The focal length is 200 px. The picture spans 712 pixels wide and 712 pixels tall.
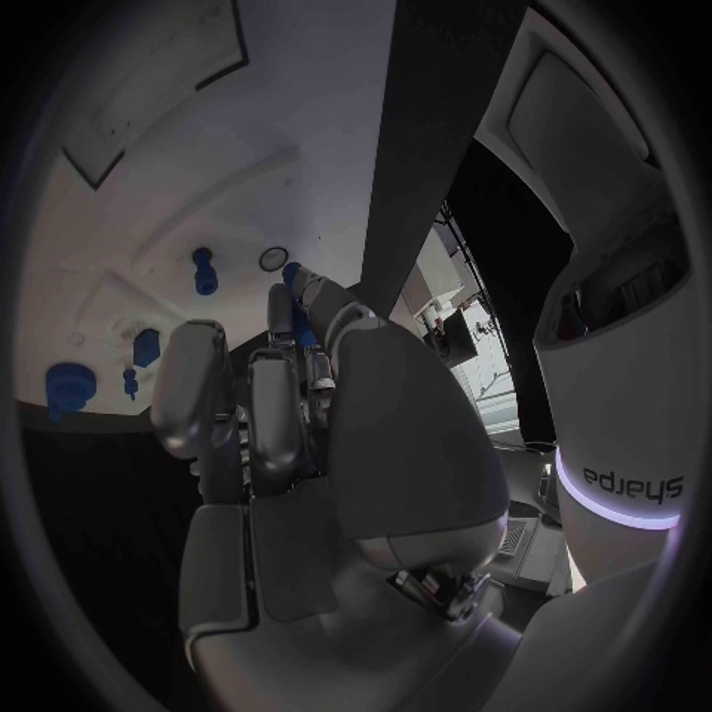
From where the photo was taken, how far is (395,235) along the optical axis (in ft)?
0.634

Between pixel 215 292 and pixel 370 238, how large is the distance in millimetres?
140

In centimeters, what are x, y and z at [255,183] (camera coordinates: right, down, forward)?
(-4.8, -7.1, 8.2)

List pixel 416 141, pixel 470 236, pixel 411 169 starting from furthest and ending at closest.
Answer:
pixel 470 236 → pixel 411 169 → pixel 416 141

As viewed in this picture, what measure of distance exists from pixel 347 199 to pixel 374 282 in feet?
0.499

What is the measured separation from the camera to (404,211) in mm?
165

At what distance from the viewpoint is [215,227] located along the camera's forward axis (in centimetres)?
8.8

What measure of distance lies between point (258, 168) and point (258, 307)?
121 millimetres

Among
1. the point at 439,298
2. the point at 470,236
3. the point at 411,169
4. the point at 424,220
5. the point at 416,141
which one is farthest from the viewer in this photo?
the point at 439,298

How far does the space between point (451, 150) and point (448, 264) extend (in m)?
1.852

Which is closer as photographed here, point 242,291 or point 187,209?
point 187,209

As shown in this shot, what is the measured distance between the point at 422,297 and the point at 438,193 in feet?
5.157

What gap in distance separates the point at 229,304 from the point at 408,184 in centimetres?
17.1

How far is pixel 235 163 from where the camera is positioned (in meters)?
0.069

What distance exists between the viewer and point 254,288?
154 mm

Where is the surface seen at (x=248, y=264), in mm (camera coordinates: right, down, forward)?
(-72, -52, 126)

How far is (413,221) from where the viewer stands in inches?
7.29

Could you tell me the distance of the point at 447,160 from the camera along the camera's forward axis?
0.125 meters

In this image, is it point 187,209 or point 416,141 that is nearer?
point 187,209

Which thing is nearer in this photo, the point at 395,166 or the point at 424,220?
the point at 395,166

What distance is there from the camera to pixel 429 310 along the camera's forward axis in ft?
5.654

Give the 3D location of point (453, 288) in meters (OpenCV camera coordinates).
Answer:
(0.911, -0.476, 1.604)

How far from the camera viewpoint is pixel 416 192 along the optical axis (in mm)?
148
